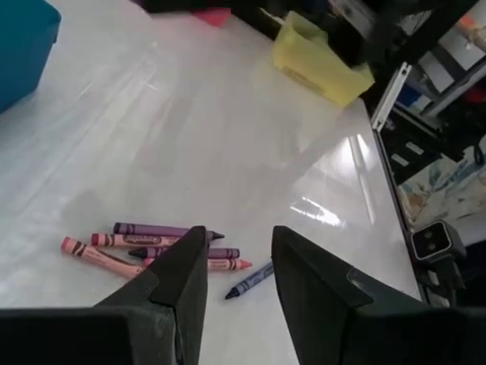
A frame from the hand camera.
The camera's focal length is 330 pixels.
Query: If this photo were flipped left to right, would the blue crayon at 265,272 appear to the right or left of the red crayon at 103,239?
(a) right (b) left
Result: b
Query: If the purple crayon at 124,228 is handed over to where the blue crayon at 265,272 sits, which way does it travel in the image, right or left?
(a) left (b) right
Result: b
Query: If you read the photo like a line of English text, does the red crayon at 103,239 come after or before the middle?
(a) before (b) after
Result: a
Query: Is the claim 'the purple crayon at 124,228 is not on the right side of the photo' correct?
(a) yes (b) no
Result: a
